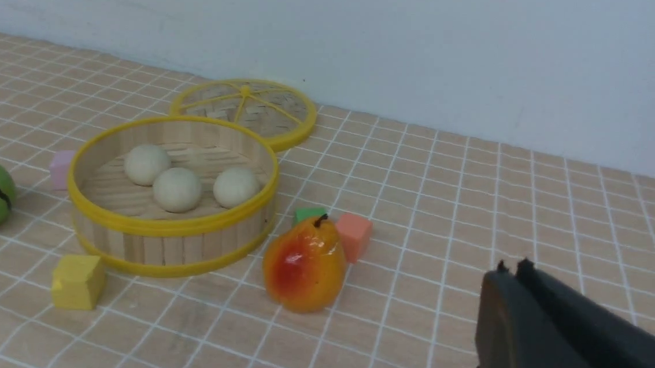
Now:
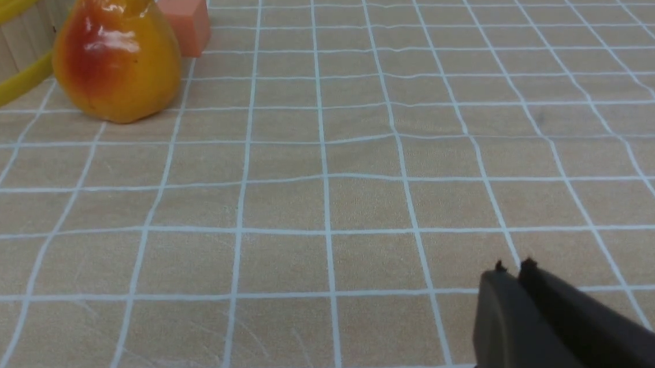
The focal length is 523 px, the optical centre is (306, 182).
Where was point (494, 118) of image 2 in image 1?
out of view
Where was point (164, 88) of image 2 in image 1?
[327, 299]
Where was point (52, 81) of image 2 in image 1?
[254, 258]
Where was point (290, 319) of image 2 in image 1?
out of view
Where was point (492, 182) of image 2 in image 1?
out of view
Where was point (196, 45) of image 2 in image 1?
[355, 256]
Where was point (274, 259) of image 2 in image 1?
out of view
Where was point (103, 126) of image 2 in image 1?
[279, 308]
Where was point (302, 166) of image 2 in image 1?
out of view
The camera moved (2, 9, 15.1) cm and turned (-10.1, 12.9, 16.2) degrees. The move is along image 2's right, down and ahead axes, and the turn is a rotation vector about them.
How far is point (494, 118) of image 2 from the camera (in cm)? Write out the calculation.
Same point in image 1: out of view, so can't triangulate
Depth by eye ≈ 36.4 cm
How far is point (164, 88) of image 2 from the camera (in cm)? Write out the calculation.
Same point in image 1: (327, 299)
Lens distortion: small
With the camera's turn undone = (327, 299) rotated by (10.1, -12.9, -16.2) degrees = (229, 213)
Parallax in y = 213 - 88 = 125 px
Pixels from centre = 213 - 182 = 31 px
Depth = (focal length · move down - pixels from centre · move ahead) / parallax = (523 · 9 - 31 · 15.1) / 125 = (4707 - 468.1) / 125 = 4238.9 / 125 = 33.9 cm
